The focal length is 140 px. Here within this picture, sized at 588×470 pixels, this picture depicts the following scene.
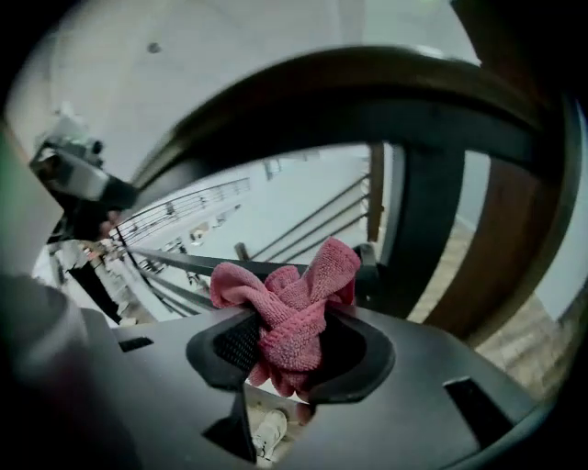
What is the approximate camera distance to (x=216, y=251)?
9.467 feet

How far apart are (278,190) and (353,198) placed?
945 mm

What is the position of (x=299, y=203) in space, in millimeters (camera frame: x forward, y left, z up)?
(1771, -100, 363)

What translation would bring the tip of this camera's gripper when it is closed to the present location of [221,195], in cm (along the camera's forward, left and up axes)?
(658.6, 361.8, 194.8)

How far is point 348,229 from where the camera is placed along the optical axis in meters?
1.669

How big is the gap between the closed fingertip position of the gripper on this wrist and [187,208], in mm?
6834

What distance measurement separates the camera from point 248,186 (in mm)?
8372

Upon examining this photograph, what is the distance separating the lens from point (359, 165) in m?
1.344

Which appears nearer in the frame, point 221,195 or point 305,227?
point 305,227

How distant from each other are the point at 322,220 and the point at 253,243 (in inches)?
50.72

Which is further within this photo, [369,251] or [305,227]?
[305,227]

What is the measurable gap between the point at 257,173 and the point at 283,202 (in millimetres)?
7398

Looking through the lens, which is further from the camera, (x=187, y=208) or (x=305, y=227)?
(x=187, y=208)

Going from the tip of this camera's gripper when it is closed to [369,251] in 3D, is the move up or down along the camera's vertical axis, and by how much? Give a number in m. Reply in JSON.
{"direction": "down", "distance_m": 0.182}

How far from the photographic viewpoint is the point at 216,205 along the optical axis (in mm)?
6207

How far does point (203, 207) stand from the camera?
5.848 m

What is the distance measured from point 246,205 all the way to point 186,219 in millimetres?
4332

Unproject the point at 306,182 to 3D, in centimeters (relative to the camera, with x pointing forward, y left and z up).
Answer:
(162.8, -18.3, 59.8)

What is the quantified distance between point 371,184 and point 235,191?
7.638 metres

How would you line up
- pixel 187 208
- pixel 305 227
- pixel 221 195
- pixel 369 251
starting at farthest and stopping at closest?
pixel 221 195, pixel 187 208, pixel 305 227, pixel 369 251

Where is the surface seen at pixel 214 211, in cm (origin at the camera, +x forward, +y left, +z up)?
(593.9, 356.5, 91.6)

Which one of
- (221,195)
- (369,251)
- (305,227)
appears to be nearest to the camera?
(369,251)

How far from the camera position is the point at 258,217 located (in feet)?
6.870

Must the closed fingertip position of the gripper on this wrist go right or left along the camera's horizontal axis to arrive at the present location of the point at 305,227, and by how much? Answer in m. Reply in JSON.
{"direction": "right", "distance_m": 0.199}

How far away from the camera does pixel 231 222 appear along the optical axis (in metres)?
2.358

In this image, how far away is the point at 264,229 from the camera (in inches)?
84.63

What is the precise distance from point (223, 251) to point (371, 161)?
299.2 cm
